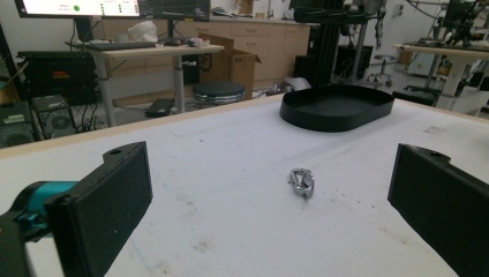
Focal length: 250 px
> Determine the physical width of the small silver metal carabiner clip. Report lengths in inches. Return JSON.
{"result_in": 0.9}
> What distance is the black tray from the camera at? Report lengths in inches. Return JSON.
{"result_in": 21.7}
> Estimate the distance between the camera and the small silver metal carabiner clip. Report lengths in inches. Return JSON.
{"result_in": 10.8}
